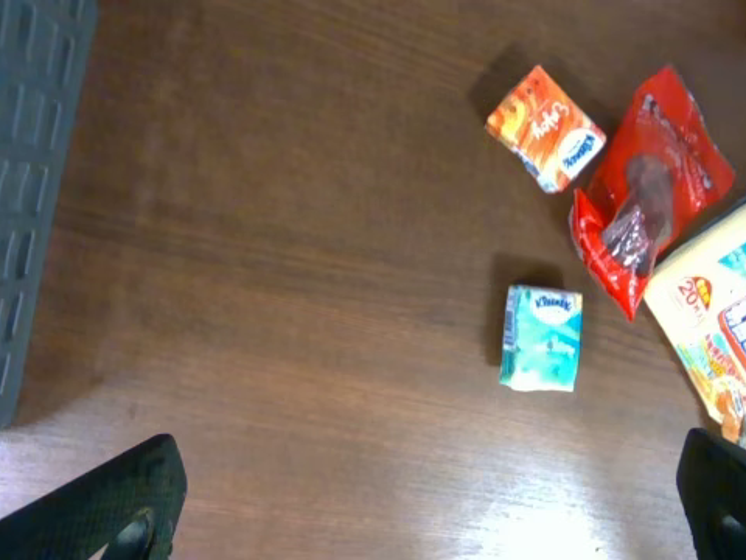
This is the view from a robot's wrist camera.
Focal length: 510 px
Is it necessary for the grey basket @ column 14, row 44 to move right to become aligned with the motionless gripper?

Yes

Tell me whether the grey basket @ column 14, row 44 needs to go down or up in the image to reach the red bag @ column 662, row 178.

Down

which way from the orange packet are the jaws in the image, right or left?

Left

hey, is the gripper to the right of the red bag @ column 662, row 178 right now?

No

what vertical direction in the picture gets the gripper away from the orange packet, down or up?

Down

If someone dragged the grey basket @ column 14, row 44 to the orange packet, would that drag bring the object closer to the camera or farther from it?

Farther

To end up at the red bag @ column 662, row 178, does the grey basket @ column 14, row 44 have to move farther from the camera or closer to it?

Farther

